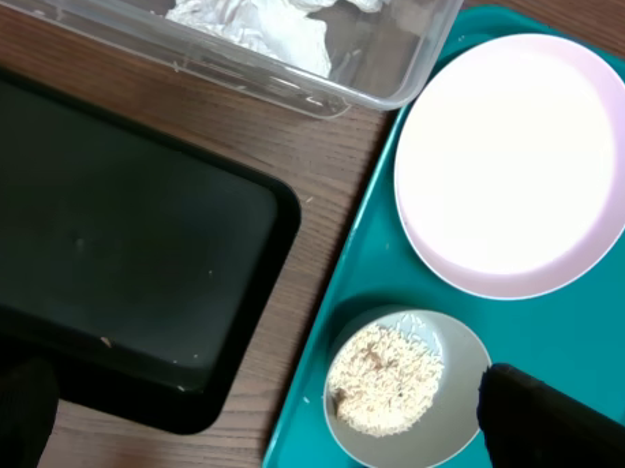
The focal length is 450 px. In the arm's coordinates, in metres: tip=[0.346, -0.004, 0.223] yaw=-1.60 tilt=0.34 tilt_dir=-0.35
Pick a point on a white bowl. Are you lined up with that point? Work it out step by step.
White bowl: pixel (519, 169)
Spot straight below the gripper: (234, 227)
Offset right in the picture ≈ 0.212 m
Offset up in the picture ≈ 0.042 m
Picture right, in the arm's axes = (cos(yaw), sin(yaw)) = (cos(-1.60), sin(-1.60)) = (-0.029, -1.000)
Picture up, in the arm's axes = (-sin(yaw), cos(yaw)) = (1.000, -0.029)
Move = offset right * picture right + offset up * picture up = 0.212 * (-0.029, -1.000) + 0.042 * (1.000, -0.029) = (0.036, -0.213) m
Target = tip + move = (0.346, -0.004) + (0.036, -0.213) = (0.382, -0.217) m
Length of the move = sqrt(0.036^2 + (-0.213)^2) = 0.216 m
Lined up (within 0.02 m)? 0.216 >= 0.02, so no
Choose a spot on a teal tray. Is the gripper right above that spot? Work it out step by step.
Teal tray: pixel (601, 337)
Spot straight below the gripper: (234, 227)
Offset right in the picture ≈ 0.302 m
Offset up in the picture ≈ -0.095 m
Picture right, in the arm's axes = (cos(yaw), sin(yaw)) = (cos(-1.60), sin(-1.60)) = (-0.029, -1.000)
Picture up, in the arm's axes = (-sin(yaw), cos(yaw)) = (1.000, -0.029)
Move = offset right * picture right + offset up * picture up = 0.302 * (-0.029, -1.000) + (-0.095) * (1.000, -0.029) = (-0.104, -0.299) m
Target = tip + move = (0.346, -0.004) + (-0.104, -0.299) = (0.242, -0.303) m
Length of the move = sqrt((-0.104)^2 + (-0.299)^2) = 0.317 m
Lined up (within 0.02 m)? 0.317 >= 0.02, so no
